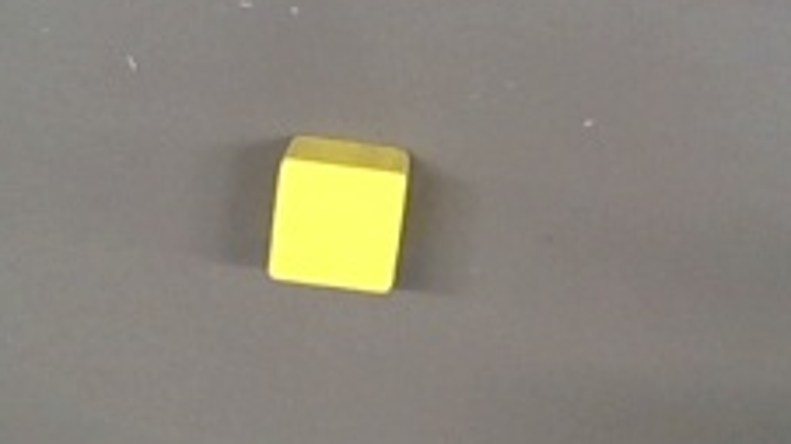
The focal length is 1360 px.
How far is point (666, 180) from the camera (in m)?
0.575
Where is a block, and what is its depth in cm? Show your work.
Location: (341, 211)
Edges: (274, 206), (406, 223)
Size in pixels = sqrt((406 - 274)**2 + (223 - 206)**2) = 133 px
Actual size ~ 5.2 cm
Distance = focal length * actual size / size in pixels = 1360 * 5.2 / 133 = 53.2 cm
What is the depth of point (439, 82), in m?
0.569
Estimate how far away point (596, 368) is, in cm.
59.1
